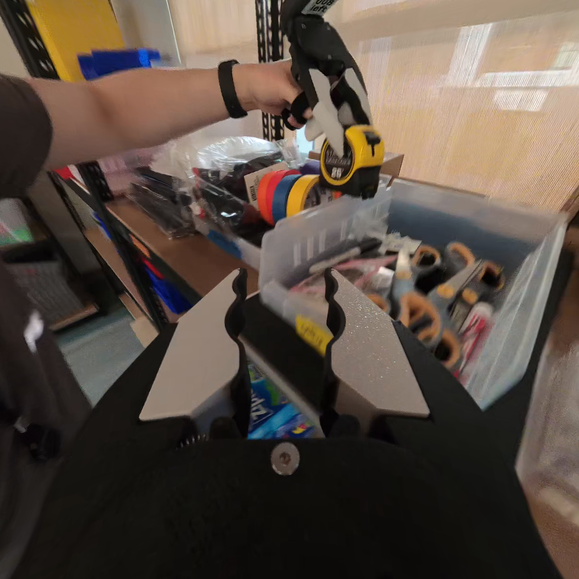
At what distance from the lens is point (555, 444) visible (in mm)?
183

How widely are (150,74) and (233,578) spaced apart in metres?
0.504

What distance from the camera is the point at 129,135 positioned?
380 mm

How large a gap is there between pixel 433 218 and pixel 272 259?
27.4cm

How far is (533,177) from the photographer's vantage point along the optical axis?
54.0 cm

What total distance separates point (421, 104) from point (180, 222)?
649 mm

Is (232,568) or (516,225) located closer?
(232,568)

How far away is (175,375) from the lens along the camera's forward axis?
0.236ft

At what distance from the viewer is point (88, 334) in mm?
1740

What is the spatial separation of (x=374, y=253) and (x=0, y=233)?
1904mm

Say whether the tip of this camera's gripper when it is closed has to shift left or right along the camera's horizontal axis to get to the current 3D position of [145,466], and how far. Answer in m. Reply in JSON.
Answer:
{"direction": "left", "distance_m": 0.029}

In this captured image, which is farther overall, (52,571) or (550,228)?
(550,228)

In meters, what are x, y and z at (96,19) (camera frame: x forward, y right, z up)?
(1.062, -0.843, 1.180)

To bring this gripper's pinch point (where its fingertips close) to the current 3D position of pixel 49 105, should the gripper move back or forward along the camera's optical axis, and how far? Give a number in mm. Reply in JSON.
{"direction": "forward", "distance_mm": 154}

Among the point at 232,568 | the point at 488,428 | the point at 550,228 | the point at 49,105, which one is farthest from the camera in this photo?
the point at 49,105

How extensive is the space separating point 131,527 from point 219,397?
29 mm

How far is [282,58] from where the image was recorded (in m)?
0.731

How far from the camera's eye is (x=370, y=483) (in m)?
0.047

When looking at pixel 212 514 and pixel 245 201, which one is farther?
pixel 245 201

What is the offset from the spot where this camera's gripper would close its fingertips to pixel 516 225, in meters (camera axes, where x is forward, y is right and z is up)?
(0.155, 0.289, 0.068)

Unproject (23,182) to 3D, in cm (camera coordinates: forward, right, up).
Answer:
(31.9, -34.8, 14.1)

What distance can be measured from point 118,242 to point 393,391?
819mm

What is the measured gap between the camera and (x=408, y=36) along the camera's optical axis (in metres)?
0.561

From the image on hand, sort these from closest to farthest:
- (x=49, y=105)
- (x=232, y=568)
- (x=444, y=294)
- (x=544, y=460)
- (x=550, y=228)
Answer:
(x=232, y=568) → (x=544, y=460) → (x=444, y=294) → (x=550, y=228) → (x=49, y=105)

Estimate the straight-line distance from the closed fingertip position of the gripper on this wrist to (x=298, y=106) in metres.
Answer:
0.272

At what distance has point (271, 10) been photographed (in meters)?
0.678

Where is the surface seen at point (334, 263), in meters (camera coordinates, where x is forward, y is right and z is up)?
(0.320, 0.060, 0.034)
